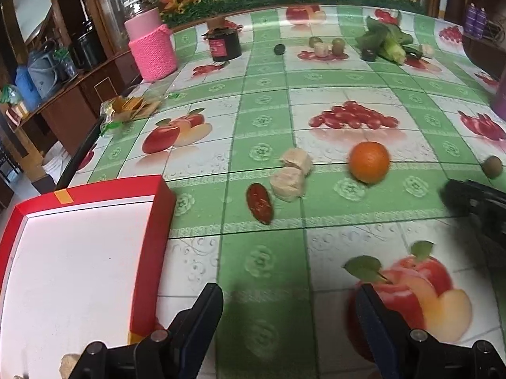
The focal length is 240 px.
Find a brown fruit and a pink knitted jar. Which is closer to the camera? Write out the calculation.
Brown fruit: pixel (257, 197), depth ≈ 16.6 cm
Pink knitted jar: pixel (154, 55), depth ≈ 30.8 cm
Comparison: 16.6 < 30.8
Answer: brown fruit
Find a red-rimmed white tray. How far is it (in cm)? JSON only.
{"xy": [99, 294], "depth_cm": 13.7}
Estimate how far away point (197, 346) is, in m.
0.078
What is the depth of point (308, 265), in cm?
15.0
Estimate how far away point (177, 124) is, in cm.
25.1
